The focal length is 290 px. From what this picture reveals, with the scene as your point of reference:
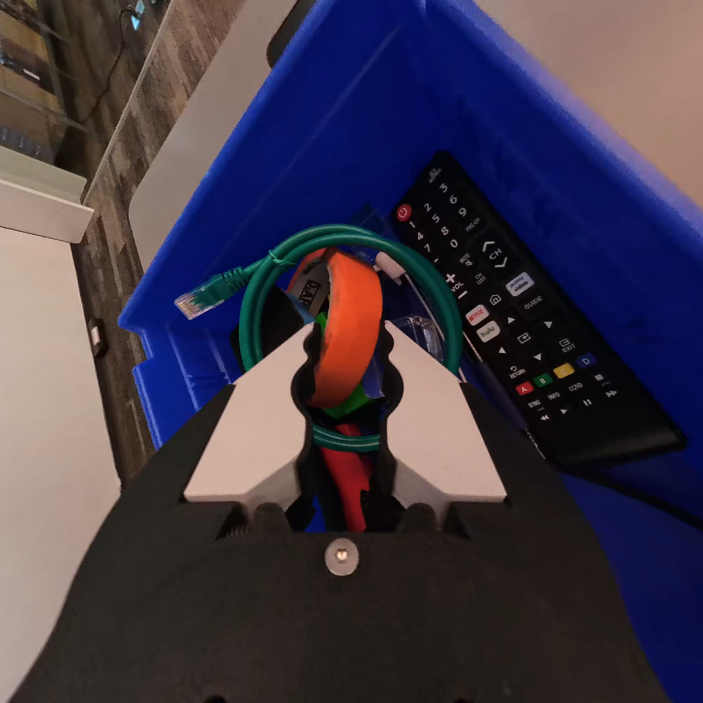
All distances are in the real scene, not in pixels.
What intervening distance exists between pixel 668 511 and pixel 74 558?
258.8cm

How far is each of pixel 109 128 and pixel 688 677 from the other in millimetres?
3390

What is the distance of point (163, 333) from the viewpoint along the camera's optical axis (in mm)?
192

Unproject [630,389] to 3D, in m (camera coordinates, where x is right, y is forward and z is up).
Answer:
(0.109, 0.115, -0.015)

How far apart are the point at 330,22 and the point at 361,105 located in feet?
0.10

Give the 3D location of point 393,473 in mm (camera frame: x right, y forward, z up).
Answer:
(10, 71, -30)

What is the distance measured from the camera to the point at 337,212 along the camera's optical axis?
0.575 feet

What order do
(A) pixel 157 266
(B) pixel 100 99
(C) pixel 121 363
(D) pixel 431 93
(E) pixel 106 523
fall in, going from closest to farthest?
(E) pixel 106 523 < (D) pixel 431 93 < (A) pixel 157 266 < (C) pixel 121 363 < (B) pixel 100 99

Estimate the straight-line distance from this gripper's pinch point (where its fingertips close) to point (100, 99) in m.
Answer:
3.51

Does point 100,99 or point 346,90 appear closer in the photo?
point 346,90

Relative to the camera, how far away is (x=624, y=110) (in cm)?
13.6

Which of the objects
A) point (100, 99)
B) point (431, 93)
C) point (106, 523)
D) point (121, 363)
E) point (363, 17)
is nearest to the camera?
point (106, 523)

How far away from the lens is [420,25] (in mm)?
98

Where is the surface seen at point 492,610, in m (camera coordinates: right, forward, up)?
(0.021, 0.044, -0.039)

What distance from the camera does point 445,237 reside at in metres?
0.16

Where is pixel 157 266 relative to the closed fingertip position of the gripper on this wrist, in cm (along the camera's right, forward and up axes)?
(-10.3, 0.4, 3.1)

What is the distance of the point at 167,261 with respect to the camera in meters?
0.16

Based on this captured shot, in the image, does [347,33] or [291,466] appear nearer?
[291,466]

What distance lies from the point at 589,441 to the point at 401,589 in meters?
0.12

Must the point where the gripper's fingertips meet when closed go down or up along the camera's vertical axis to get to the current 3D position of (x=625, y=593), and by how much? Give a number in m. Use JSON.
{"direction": "down", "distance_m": 0.123}

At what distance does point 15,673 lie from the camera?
4.563 ft

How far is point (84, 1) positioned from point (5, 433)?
11.575 ft

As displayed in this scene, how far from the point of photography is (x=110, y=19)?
7.280ft

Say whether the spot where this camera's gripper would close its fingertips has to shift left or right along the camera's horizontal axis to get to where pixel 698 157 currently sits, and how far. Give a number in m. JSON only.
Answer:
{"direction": "right", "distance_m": 0.147}

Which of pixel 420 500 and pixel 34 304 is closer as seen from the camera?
pixel 420 500

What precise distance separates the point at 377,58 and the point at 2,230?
3.40 metres

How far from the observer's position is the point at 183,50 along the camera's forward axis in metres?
1.66
